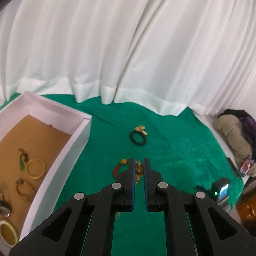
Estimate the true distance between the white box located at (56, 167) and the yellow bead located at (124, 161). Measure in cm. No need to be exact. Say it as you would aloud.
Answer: Twenty-two centimetres
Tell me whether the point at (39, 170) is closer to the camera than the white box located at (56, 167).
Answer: No
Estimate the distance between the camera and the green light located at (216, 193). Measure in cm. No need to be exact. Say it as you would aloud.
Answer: Twenty-two centimetres
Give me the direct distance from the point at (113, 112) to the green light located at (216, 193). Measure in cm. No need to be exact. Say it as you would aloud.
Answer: Fifty-one centimetres
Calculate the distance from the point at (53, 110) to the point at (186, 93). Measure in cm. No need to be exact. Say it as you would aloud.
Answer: Sixty-nine centimetres
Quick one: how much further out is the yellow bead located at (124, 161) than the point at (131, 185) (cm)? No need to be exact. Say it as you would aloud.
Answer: Thirty centimetres
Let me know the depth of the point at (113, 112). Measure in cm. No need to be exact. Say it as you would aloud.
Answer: Fifty-six centimetres
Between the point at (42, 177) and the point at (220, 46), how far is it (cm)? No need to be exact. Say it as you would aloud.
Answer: One hundred eight centimetres
